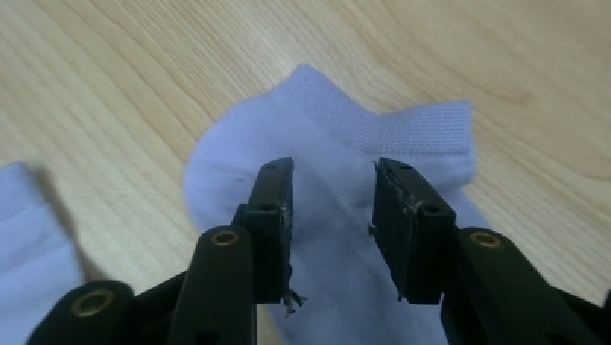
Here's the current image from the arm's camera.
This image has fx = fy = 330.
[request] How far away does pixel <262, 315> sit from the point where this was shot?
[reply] Approx. 10 cm.
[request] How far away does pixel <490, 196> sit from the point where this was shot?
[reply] Approx. 12 cm.
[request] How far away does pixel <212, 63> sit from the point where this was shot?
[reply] Approx. 13 cm.
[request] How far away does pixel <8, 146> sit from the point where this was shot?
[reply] Approx. 12 cm.
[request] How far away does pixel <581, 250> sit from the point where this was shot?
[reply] Approx. 12 cm.
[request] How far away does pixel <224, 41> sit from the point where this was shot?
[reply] Approx. 14 cm.
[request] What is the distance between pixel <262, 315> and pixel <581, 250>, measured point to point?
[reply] Approx. 12 cm.
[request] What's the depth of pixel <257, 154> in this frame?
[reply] Approx. 11 cm.
